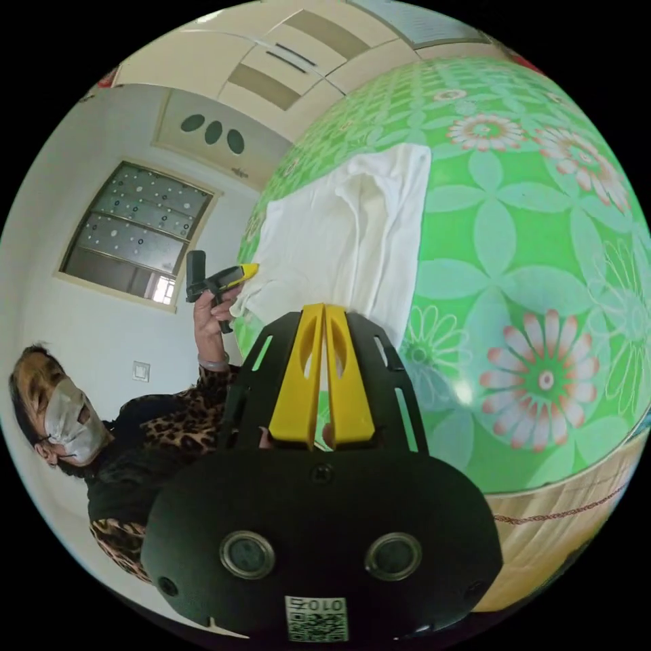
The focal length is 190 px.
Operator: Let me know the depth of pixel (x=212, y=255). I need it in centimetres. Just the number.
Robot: 171.5
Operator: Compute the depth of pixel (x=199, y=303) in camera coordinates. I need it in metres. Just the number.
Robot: 0.303
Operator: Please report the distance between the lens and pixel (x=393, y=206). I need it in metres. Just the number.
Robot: 0.152
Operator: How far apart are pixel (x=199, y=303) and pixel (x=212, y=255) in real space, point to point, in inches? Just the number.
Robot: 74.2
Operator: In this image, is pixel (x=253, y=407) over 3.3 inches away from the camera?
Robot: No
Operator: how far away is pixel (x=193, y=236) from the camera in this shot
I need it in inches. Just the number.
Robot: 61.7
